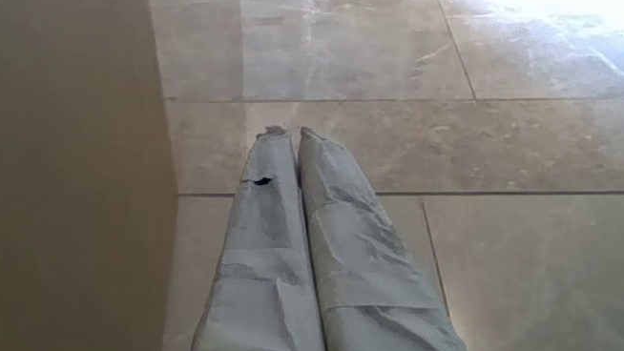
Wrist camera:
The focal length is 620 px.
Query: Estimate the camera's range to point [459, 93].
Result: 1.27m
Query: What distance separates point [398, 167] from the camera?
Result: 1.11m
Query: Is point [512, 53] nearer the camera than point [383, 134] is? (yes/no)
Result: No
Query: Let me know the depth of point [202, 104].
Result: 1.22m
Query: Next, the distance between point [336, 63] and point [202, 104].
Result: 0.30m
